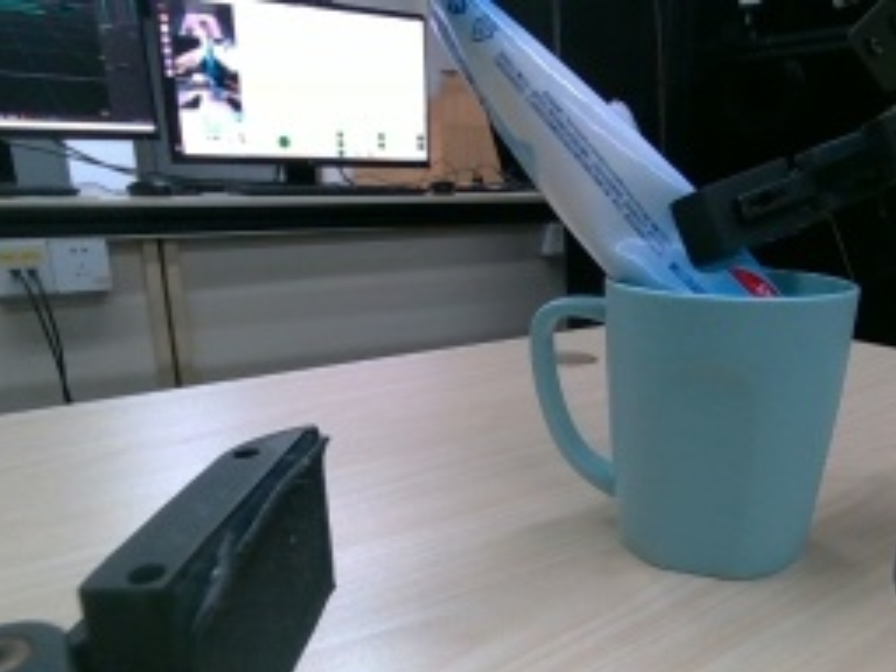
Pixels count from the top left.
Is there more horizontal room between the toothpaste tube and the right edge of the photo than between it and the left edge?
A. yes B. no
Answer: B
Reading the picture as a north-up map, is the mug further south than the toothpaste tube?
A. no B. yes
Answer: B
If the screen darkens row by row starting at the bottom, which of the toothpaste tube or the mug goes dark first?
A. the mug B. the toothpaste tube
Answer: A
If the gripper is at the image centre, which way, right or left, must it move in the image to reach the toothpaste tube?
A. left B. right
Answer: B
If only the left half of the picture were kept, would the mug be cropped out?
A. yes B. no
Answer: A
